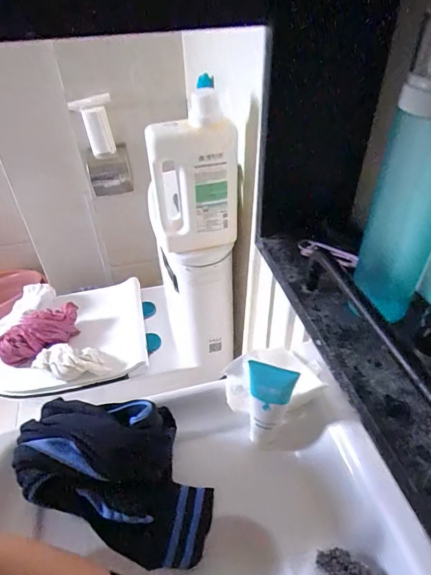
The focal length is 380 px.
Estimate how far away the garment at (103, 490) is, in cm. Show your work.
Edges: (21, 488), (214, 490)
True size ≈ 23.4 cm
Size in the image = √((214 - 21)² + (490 - 488)²) = 193 px
Depth = focal length × true size / size in the image = 380 × 23.4 / 193 = 46.1 cm
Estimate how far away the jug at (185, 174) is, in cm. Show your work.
Edges: (201, 74), (217, 248)
True size ≈ 32.8 cm
Size in the image = √((217 - 201)² + (248 - 74)²) = 175 px
Depth = focal length × true size / size in the image = 380 × 32.8 / 175 = 71.2 cm
